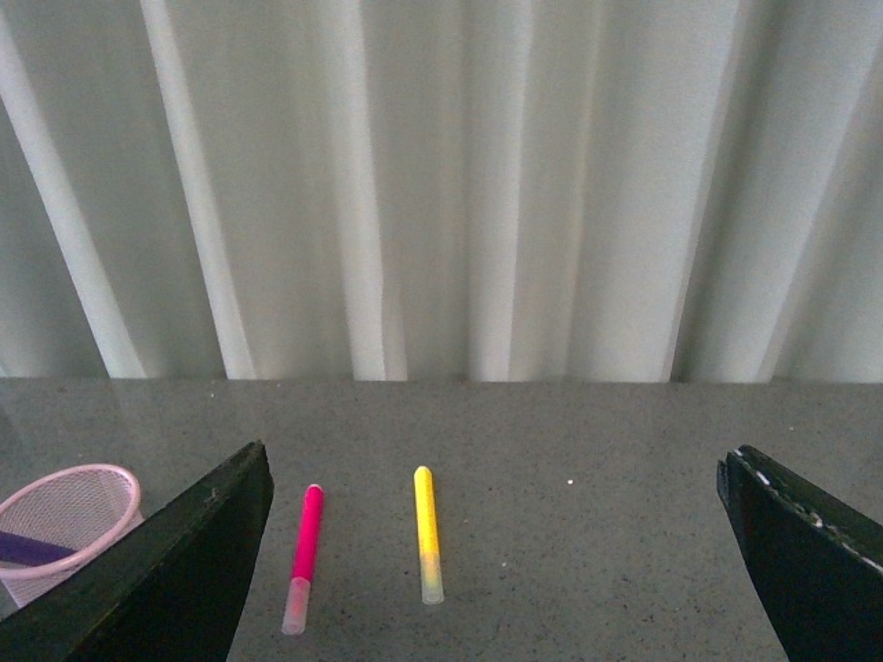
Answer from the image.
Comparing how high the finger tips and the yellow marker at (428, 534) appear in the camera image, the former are higher.
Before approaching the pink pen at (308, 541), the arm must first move 113mm to the left and 283mm down.
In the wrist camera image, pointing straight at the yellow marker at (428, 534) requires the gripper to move down.
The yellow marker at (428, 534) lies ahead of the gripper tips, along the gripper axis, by 223mm.
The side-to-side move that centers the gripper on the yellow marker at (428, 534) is 20mm to the left.
